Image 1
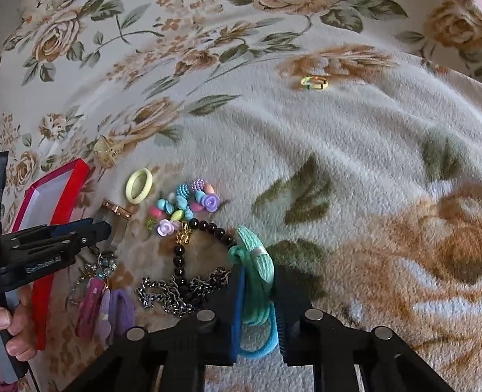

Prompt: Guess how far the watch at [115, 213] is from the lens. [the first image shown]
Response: Around 21.6 centimeters.

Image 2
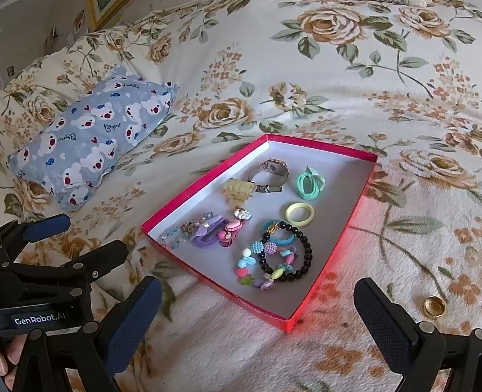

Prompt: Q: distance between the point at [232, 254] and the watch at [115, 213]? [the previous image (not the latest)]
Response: Around 15.3 centimeters.

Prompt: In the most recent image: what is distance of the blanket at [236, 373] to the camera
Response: Close to 13.8 centimeters.

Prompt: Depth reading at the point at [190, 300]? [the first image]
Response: Around 13.5 centimeters.

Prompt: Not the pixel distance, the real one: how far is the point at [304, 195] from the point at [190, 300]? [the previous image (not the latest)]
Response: Close to 10.2 centimeters.

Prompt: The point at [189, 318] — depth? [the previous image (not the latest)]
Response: About 7.5 centimeters.

